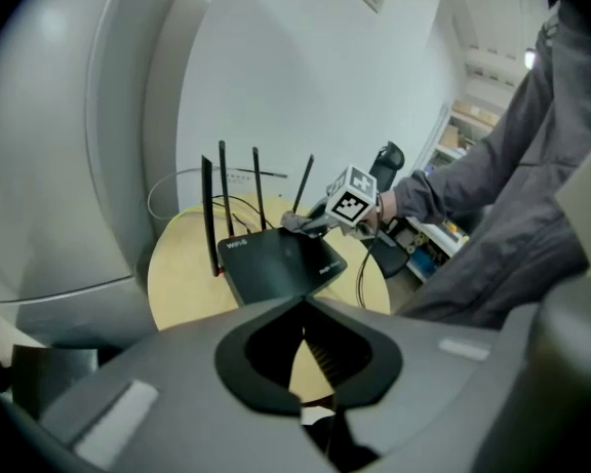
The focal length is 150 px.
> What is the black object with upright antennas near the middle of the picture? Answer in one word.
Router
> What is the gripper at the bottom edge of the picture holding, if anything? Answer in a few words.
Nothing, it looks empty.
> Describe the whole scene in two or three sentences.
A black Wi-Fi router with several upright antennas sits on a round, pale yellow table against a white wall. A person in grey clothing reaches in from the right, next to a white cube with black-and-white markers, and a greyish cloth is at the router's back edge. A large silver-grey appliance stands on the left, and shelves and a black chair are visible in the background.
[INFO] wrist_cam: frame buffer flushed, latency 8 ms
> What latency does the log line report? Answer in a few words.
8 ms
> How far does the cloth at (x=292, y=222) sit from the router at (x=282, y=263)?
roughly 11.5 cm
